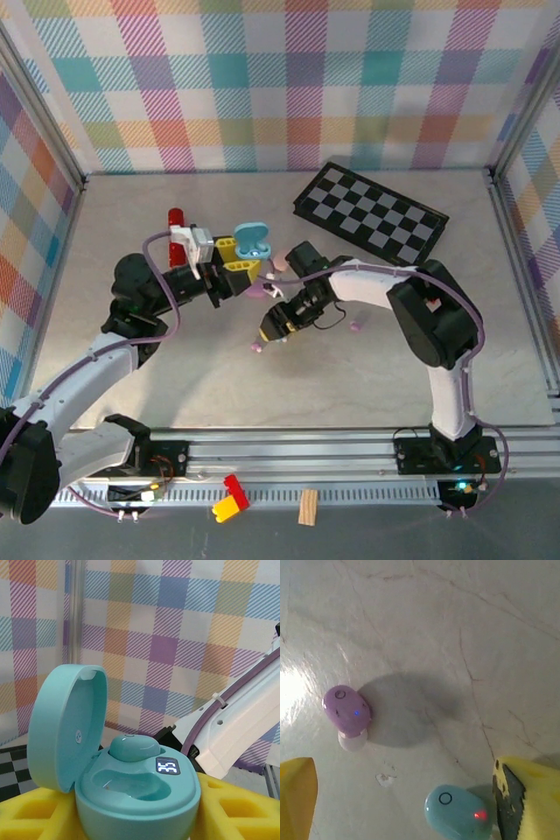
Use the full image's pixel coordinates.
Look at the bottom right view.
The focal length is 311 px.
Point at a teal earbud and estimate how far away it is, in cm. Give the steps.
Location: (458, 813)
Edges: (424, 805), (491, 827)
Size in pixels = sqrt((491 - 424)**2 + (827 - 805)**2) = 71 px
Real size ~ 2.1 cm
Depth = focal length * real size / size in pixels = 311 * 2.1 / 71 = 9.2 cm
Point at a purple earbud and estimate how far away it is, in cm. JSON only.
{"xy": [345, 707], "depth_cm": 11.9}
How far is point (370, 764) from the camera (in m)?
0.13
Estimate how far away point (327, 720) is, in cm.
14.7
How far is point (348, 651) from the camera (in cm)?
13.2
